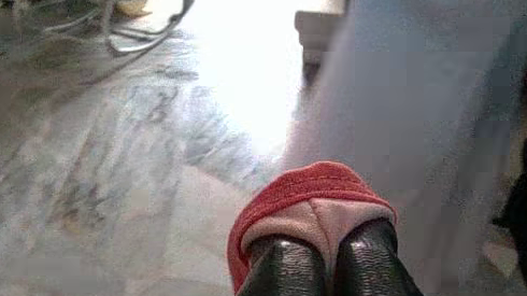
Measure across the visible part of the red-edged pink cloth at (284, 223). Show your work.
Actual size ≈ 3.1 cm
Endpoints: (228, 243), (375, 192)
Apparent size = √((375 - 228)² + (243 - 192)²) = 156 px
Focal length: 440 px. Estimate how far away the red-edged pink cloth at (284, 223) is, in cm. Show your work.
Distance from the camera = focal length × actual size / apparent size = 440 × 3.1 / 156 = 8.7 cm
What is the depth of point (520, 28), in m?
0.48
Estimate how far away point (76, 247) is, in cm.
93.9
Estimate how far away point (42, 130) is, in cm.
121.5
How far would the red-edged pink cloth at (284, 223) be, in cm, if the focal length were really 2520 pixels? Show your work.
Distance from the camera = focal length × actual size / apparent size = 2520 × 3.1 / 156 = 50.1 cm
